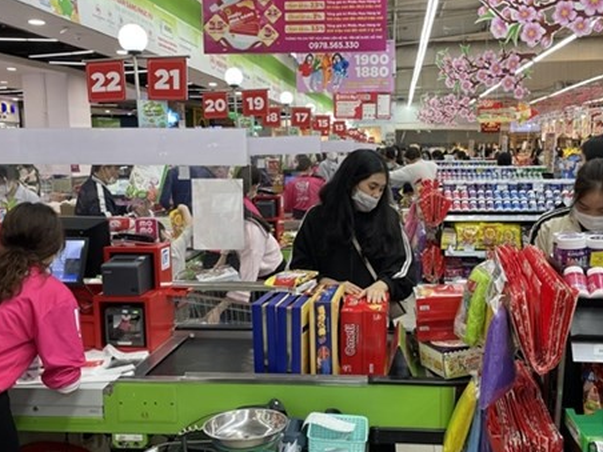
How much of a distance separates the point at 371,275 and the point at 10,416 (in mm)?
1714

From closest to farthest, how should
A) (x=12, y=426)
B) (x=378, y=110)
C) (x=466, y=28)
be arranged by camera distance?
(x=12, y=426), (x=378, y=110), (x=466, y=28)

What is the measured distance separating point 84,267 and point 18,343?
2.44ft

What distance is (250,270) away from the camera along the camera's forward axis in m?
4.28

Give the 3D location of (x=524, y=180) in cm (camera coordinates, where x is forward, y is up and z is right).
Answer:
(743, 53, 262)

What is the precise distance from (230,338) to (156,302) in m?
0.42

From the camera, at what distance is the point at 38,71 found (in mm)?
11824

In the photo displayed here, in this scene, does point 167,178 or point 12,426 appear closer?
point 12,426

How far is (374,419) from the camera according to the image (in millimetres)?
2428

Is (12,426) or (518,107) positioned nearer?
(12,426)

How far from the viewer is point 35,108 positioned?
12130 mm

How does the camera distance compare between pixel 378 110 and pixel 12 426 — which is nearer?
pixel 12 426

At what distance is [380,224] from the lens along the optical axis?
10.6 ft

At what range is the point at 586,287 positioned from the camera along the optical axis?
205 centimetres

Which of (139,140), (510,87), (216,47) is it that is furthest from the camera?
(510,87)

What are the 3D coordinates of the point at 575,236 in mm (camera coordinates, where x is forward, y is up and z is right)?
(2238, -38, 972)

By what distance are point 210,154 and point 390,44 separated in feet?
32.3

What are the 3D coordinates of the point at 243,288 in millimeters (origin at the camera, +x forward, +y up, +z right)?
(3203, -310, -286)

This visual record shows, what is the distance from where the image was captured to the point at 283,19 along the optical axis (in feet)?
23.2

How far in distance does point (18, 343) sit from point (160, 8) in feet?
24.8

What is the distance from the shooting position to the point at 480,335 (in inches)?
86.4

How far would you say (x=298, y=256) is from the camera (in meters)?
3.38

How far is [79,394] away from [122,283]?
1.82 ft
